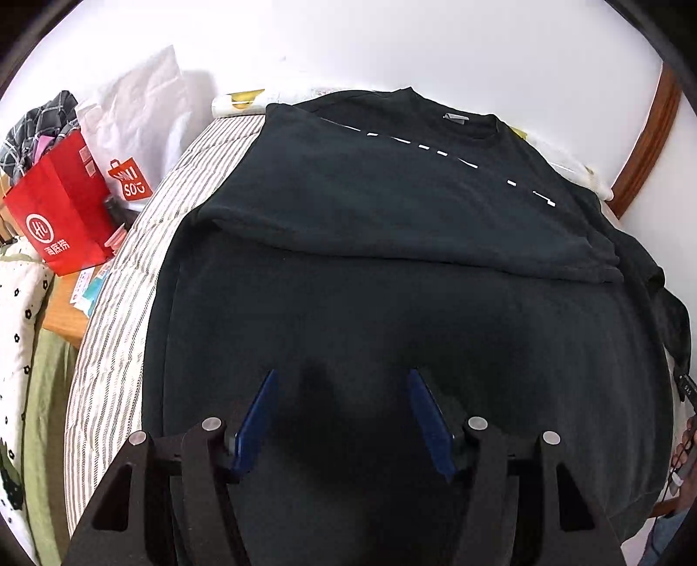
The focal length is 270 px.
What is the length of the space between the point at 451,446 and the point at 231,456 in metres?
0.066

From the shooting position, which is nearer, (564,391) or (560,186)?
(564,391)

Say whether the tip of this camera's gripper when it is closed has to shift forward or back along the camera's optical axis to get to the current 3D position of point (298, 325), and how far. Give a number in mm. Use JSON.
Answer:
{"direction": "forward", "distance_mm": 30}

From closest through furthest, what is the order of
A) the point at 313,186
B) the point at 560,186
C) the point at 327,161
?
the point at 313,186 < the point at 327,161 < the point at 560,186

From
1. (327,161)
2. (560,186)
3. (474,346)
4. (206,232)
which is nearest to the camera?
(474,346)

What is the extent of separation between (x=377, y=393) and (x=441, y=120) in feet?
1.324

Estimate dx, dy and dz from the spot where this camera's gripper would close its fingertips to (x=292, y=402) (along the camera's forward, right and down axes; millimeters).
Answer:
(7, -28, 20)

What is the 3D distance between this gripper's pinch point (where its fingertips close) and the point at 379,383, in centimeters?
2.8

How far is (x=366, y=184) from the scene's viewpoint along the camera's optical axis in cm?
23.3

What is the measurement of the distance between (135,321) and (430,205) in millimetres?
273

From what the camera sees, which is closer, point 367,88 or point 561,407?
point 561,407

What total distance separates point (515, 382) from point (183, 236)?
0.855 ft

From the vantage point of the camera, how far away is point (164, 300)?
0.511 feet

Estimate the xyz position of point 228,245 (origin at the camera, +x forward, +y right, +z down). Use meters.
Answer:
(0.187, -0.088, -0.043)

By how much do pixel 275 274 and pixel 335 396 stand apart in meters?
0.091

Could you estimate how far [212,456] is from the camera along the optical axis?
0.200ft

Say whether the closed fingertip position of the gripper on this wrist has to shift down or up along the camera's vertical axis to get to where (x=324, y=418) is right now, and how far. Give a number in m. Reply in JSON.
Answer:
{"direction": "down", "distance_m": 0.028}

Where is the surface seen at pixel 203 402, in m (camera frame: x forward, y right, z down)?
(0.129, -0.079, 0.057)

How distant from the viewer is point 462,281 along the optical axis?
0.598ft

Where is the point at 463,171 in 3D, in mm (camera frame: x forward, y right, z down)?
(281, 148, -162)

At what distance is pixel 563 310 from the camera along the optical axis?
6.90 inches

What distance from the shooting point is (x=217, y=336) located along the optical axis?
0.496ft

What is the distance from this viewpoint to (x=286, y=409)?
0.135 m

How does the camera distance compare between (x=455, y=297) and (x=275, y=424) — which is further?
(x=455, y=297)

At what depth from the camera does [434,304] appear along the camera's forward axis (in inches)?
6.76

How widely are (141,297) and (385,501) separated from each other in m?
0.221

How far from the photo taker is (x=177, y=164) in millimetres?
264
